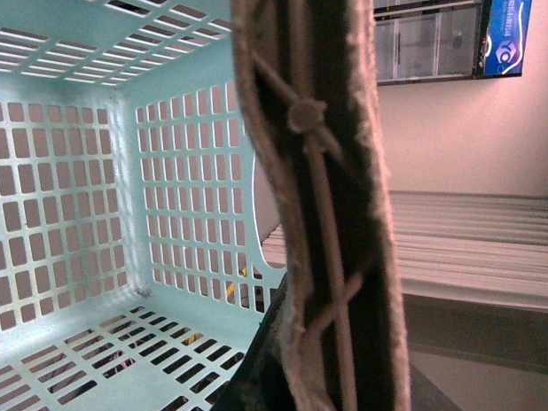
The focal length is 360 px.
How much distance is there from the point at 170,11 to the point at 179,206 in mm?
163

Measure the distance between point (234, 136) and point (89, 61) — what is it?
4.44 inches

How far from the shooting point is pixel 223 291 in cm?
30.3

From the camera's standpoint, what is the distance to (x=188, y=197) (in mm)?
306

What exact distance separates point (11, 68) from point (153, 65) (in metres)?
0.09

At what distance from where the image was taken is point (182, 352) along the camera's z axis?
28.0 centimetres

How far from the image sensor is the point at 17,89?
25.3 centimetres

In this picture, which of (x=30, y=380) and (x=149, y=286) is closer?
(x=30, y=380)

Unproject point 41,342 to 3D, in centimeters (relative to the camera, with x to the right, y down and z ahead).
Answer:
(-18.6, 11.0, 27.8)

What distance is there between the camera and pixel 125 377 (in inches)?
9.96

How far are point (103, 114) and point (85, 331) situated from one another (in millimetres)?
188

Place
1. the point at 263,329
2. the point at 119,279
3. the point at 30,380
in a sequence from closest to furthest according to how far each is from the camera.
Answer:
the point at 263,329
the point at 30,380
the point at 119,279

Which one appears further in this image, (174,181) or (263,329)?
(174,181)

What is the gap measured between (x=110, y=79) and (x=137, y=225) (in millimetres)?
133

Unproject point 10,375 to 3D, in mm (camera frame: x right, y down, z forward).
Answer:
(-188, 121, 248)

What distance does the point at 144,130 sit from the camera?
316mm

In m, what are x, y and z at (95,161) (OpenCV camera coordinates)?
(-0.158, -0.039, 0.310)

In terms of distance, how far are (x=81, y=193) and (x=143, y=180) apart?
0.175ft

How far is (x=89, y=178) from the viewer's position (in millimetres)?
306

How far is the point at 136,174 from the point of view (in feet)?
1.08

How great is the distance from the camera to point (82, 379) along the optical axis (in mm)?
247

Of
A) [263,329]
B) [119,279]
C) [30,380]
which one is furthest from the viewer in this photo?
[119,279]
